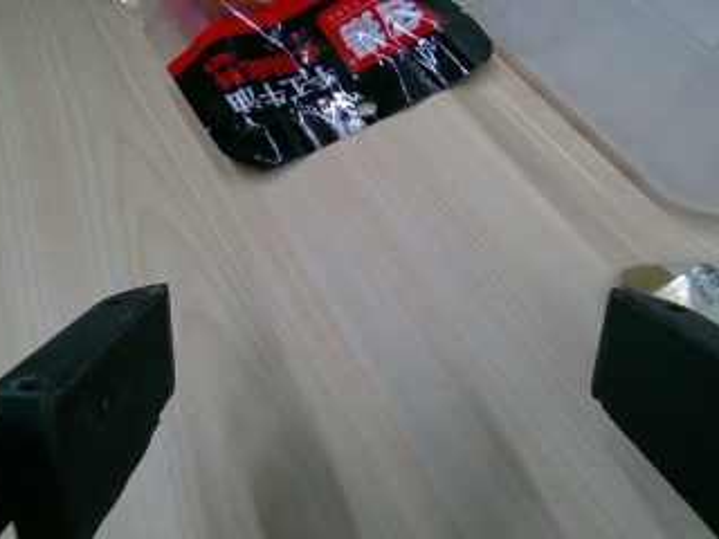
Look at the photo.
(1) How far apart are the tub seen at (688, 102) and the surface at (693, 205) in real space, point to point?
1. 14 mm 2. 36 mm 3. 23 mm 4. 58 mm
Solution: 2
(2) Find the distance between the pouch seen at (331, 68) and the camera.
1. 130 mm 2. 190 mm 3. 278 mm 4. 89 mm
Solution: 2
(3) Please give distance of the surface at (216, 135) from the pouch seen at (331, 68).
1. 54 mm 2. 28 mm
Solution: 1
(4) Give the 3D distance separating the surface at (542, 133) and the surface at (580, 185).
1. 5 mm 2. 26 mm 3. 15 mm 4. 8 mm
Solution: 2
